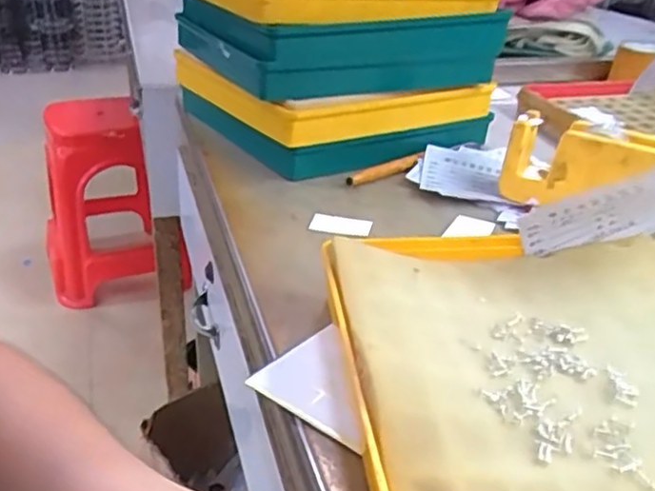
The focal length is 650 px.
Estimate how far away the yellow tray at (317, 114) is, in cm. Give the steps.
Edges: (176, 82), (485, 116)
True size ≈ 34.6 cm
Apparent size = √((485 - 176)² + (116 - 82)²) = 311 px
Distance from the camera = focal length · true size / apparent size = 650 · 34.6 / 311 = 72.3 cm
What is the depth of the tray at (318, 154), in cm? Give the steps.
Edges: (183, 109), (486, 134)
True size ≈ 34.9 cm
Apparent size = √((486 - 183)² + (134 - 109)²) = 304 px
Distance from the camera = focal length · true size / apparent size = 650 · 34.9 / 304 = 74.6 cm
